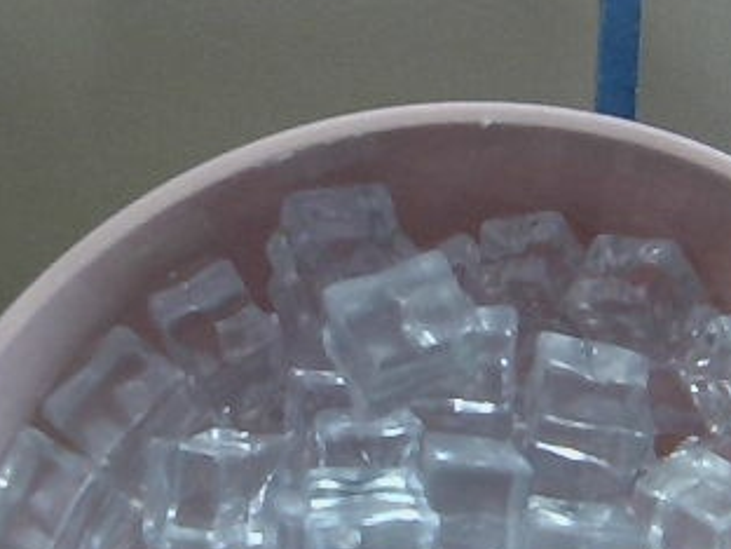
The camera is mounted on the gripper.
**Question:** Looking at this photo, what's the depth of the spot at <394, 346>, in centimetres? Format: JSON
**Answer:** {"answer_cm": 20.1}

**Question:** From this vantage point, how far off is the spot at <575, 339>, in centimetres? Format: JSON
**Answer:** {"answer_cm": 22.7}

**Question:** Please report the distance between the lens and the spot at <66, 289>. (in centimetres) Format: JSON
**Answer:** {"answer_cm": 17.1}

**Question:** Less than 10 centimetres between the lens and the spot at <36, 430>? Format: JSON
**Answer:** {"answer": false}

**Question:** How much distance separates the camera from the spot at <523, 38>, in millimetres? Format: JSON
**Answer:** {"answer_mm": 269}

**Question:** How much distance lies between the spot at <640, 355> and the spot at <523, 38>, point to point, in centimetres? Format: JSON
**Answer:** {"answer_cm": 8.7}

